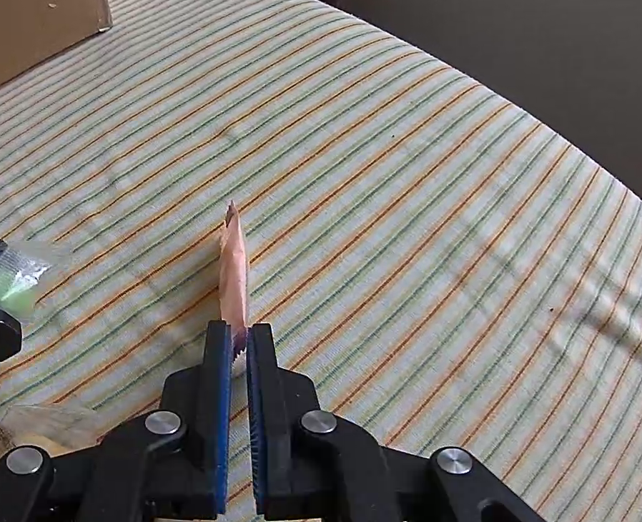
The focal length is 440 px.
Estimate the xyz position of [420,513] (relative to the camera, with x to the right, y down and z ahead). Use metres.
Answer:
(0.021, 0.048, 0.073)

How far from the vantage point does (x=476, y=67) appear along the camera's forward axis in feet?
2.03

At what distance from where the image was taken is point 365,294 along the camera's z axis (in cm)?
14.6

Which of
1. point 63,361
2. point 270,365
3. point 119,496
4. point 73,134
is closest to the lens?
point 119,496

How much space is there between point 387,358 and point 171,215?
0.09 m

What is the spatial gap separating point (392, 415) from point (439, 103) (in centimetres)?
14.1

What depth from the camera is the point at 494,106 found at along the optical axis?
19.8 centimetres

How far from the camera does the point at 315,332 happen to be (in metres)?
0.14

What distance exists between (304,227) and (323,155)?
0.04m

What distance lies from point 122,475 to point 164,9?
0.883 ft

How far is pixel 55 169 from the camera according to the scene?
164 mm

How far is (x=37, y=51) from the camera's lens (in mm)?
197

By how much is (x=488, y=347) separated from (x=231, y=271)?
88mm

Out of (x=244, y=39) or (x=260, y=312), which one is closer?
(x=260, y=312)

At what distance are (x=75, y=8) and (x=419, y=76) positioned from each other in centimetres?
19.8

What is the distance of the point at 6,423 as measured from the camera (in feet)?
0.36

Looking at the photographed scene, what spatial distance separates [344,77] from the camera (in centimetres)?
19.9

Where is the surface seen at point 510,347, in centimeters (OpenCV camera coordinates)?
(6.5, 3.0, 13.9)

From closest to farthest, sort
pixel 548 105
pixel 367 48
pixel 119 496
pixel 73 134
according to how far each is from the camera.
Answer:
pixel 119 496
pixel 73 134
pixel 367 48
pixel 548 105

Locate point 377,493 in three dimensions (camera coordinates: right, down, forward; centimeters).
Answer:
(1.1, 3.8, 6.5)

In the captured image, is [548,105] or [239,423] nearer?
[239,423]

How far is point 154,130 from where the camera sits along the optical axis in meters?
0.18
